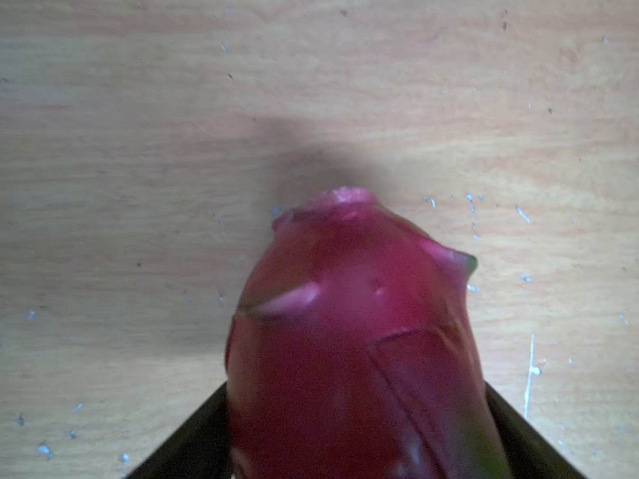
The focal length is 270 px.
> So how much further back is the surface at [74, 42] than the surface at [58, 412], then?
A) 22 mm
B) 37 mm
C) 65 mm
A
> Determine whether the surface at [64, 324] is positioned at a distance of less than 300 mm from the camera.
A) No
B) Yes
B
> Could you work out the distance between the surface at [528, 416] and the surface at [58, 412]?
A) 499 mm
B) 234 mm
B
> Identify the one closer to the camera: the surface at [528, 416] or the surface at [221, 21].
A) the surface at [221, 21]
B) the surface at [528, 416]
B
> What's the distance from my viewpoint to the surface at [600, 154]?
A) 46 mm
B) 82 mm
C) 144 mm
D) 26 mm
C
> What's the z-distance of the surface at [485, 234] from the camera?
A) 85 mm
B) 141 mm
B
